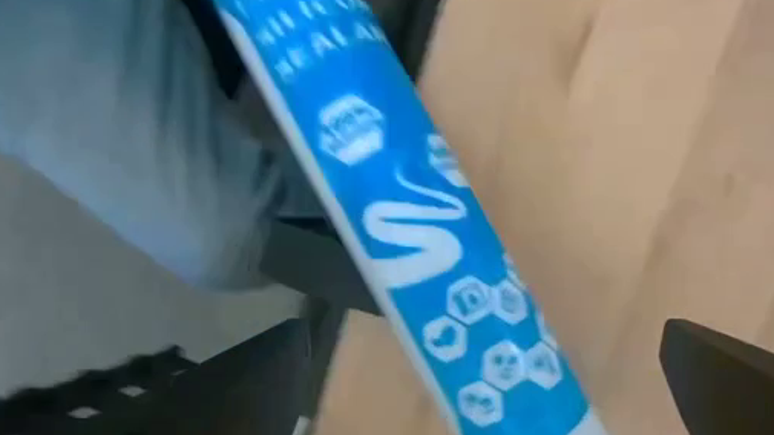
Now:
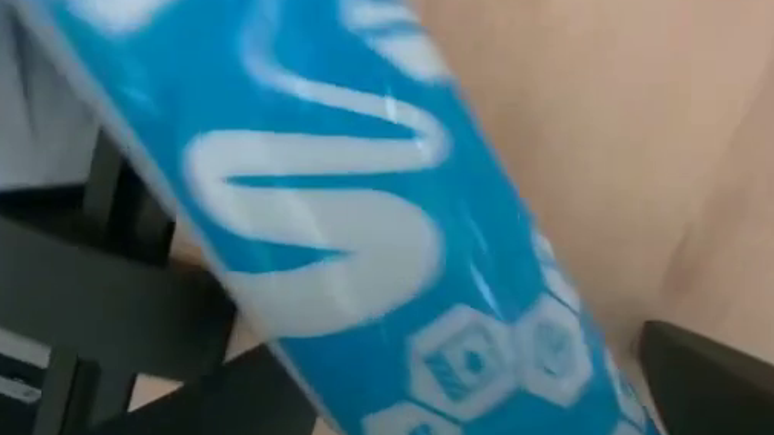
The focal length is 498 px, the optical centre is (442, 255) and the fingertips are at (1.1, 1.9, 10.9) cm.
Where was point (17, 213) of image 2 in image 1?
[301, 225]
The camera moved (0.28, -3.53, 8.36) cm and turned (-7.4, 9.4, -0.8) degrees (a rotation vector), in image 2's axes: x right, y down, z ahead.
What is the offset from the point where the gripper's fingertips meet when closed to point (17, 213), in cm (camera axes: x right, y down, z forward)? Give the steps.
Same point in image 1: (301, 225)
Lens distortion: small
Corrected for the turn = (301, 225) rotated by (7.4, -9.4, 0.8) degrees = (205, 153)
Disparity in x = 205 - 17 = 188 px
Pixels from centre = 205 - 442 = -237 px
Depth = (focal length · move right - pixels from centre · move ahead) / disparity = (498 · 0.28 - (-237) · 8.36) / 188 = (139.44 - (-1981.32)) / 188 = 2120.76 / 188 = 11.3 cm
Right of the camera ≈ -9.8 cm
Down from the camera ≈ -1.0 cm
Offset = (right, down, depth) - fingertips = (-9.8, -1.0, 11.3) - (1.1, 1.9, 10.9) = (-10.9, -2.9, 0.4) cm
Between the fingers? no
